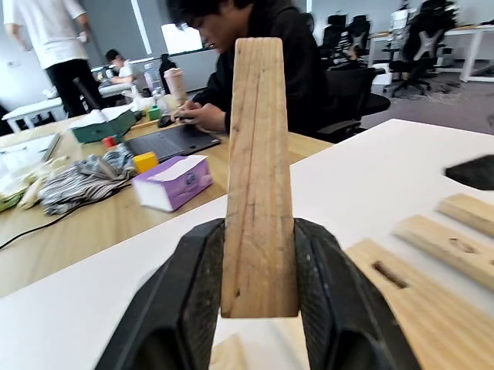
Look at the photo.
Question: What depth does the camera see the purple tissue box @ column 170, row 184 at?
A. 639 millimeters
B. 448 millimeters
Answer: B

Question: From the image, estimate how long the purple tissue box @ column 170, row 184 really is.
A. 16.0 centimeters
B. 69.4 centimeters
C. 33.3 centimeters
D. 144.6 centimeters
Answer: A

